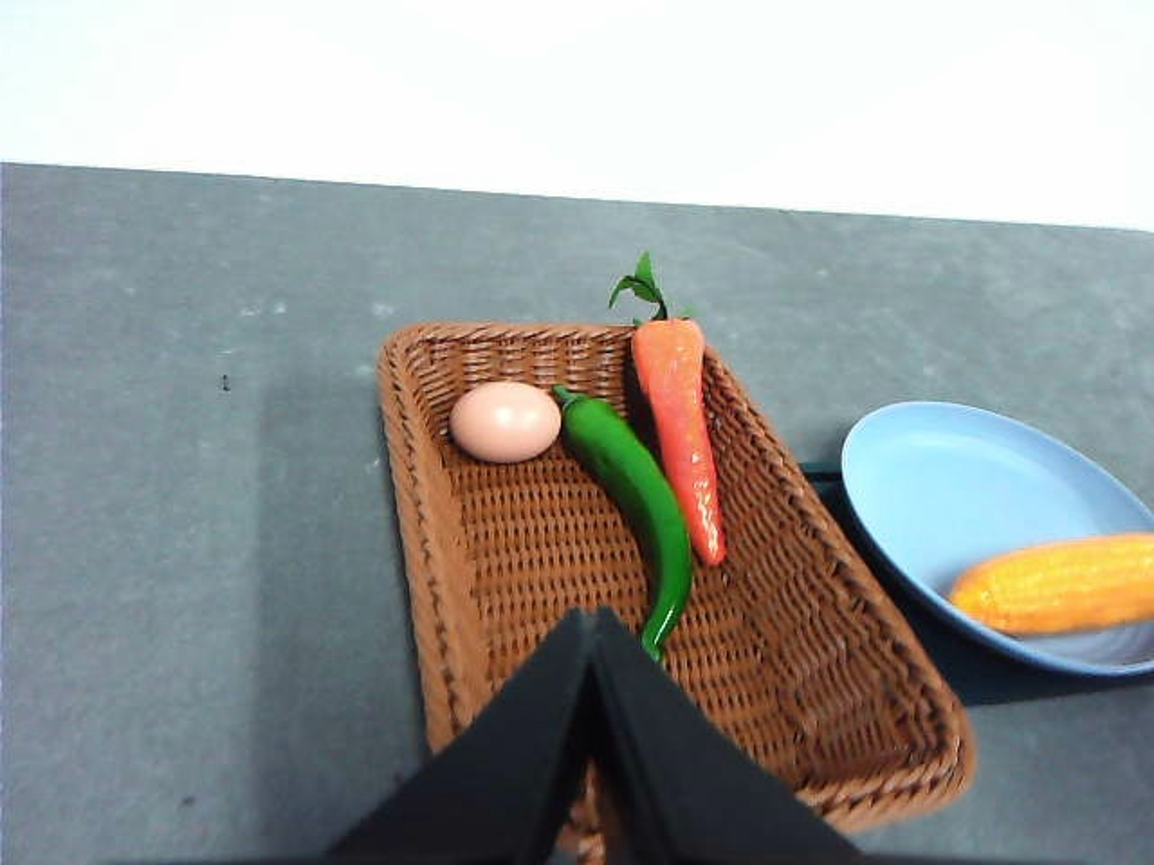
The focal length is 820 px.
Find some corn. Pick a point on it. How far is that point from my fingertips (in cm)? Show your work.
Where the fingertips would meet: pixel (597, 630), depth ≈ 12.3 cm
Corn: pixel (1061, 582), depth ≈ 42.5 cm
Forward = object depth − fingertip depth = 42.5 − 12.3 = 30.2 cm
Right of the fingertips ≈ 24.2 cm
Down from the fingertips ≈ 4.8 cm
Total distance = √(forward² + right² + down²) = √(30.2² + 24.2² + 4.8²) = 39.0 cm
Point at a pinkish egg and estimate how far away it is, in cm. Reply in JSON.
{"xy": [505, 420], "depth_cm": 42.7}
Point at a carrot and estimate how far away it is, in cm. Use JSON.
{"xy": [680, 427], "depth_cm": 43.5}
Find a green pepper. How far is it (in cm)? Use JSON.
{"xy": [633, 487], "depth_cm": 41.8}
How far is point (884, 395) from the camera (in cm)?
60.7
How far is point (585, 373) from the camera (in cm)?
48.6
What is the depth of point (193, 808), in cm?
29.6
